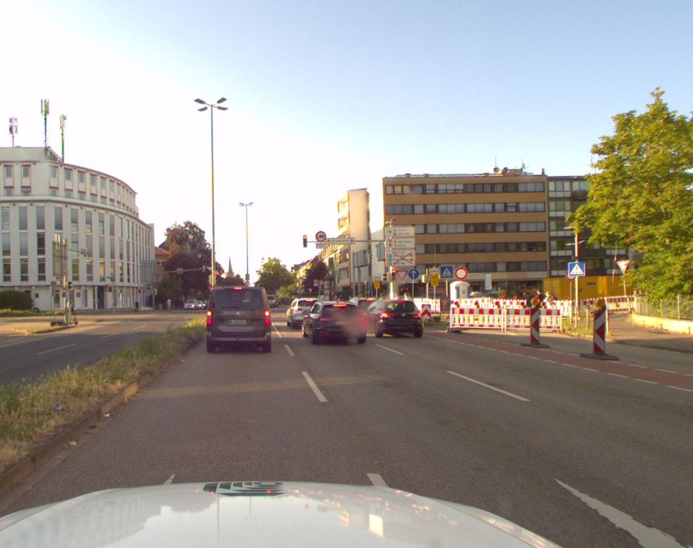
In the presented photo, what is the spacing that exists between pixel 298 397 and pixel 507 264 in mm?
72887

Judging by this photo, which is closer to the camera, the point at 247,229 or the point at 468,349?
the point at 468,349

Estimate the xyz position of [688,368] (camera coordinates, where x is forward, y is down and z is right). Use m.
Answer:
(12.18, 2.02, 6.94)

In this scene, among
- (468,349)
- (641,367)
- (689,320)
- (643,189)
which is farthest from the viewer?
(643,189)

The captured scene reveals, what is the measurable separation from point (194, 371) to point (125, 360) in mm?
1617

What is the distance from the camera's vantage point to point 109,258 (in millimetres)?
69873

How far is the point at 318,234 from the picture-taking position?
33.3 metres

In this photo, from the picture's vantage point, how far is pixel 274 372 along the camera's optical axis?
32.4 feet

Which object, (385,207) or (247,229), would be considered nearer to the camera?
(247,229)

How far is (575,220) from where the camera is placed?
83.3 ft

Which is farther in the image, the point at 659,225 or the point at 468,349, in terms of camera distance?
the point at 659,225

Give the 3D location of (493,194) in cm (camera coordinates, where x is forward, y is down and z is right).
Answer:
(7671, -1099, 1954)

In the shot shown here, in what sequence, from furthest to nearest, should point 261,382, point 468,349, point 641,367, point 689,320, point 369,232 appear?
point 369,232 → point 689,320 → point 468,349 → point 641,367 → point 261,382

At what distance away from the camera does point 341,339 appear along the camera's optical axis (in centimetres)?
1585

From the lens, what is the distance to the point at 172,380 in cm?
876

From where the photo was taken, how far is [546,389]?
8.95 metres

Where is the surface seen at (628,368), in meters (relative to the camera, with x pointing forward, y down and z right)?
(11.66, 1.99, 5.59)

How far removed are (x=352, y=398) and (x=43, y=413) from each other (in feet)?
14.4

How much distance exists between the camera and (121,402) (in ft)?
21.5

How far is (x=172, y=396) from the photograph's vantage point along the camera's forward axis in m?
7.27

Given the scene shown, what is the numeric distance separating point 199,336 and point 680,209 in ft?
59.7

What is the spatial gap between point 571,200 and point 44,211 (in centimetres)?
7495

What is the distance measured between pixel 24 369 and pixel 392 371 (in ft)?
26.7
